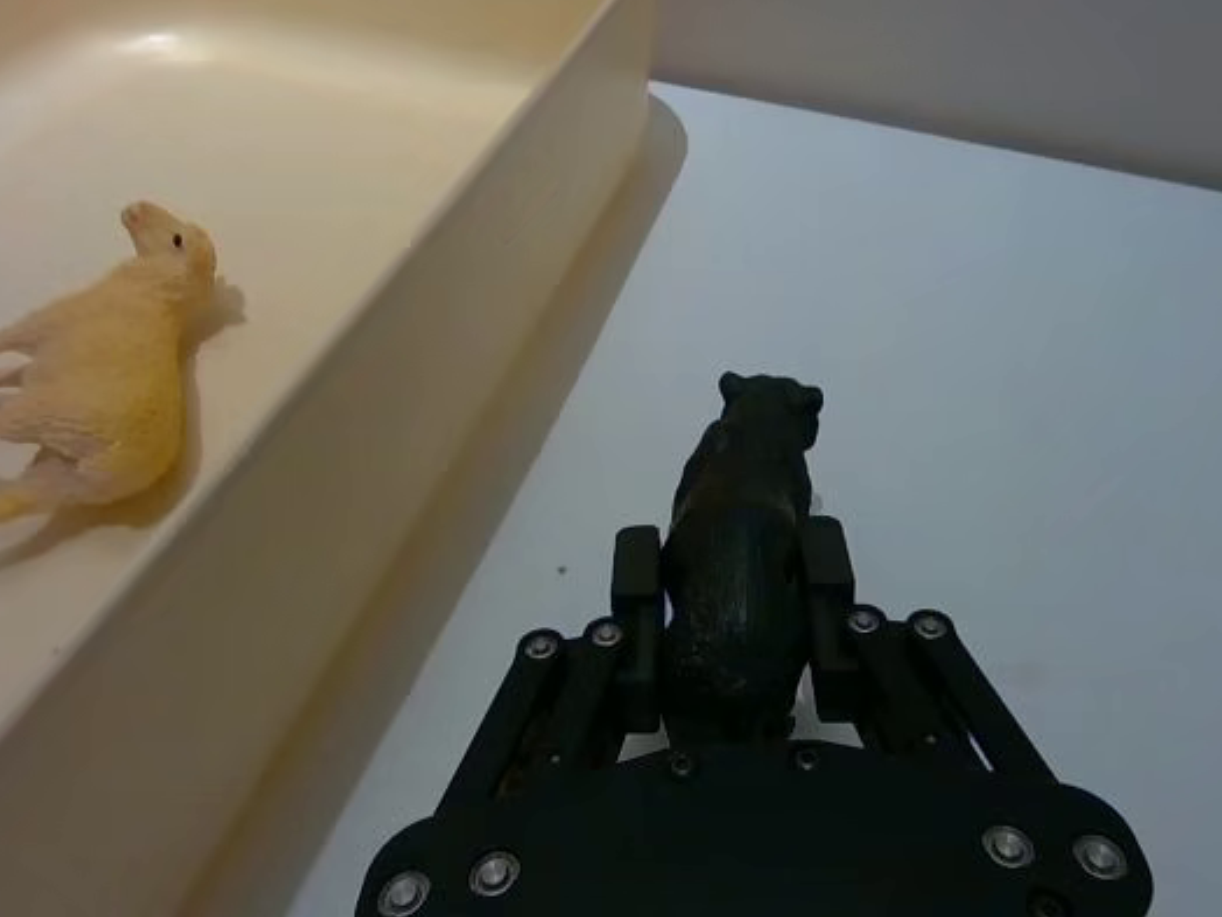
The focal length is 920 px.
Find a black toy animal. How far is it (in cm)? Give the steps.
Position in the image: (752, 488)
Edges: (662, 556), (800, 564)
Apparent size = √((800 − 662)² + (564 − 556)²) = 138 px
Real size ≈ 2.4 cm
Distance = focal length × real size ÷ apparent size = 920 × 2.4 ÷ 138 = 16.0 cm
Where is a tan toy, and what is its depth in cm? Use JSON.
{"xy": [103, 383], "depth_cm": 20.5}
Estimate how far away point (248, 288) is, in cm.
27.2
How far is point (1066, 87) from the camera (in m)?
0.327
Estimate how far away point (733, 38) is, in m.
0.351
